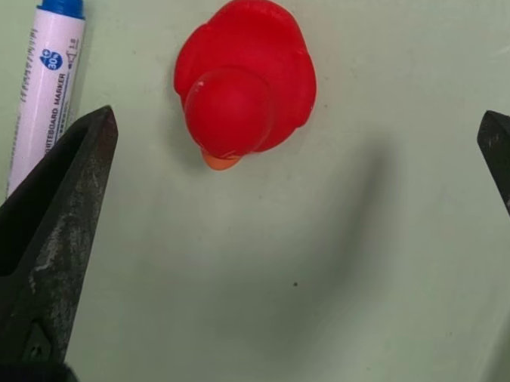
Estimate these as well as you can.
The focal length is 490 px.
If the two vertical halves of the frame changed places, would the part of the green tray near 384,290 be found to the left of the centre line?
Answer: yes
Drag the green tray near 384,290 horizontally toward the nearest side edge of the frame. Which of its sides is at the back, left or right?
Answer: left
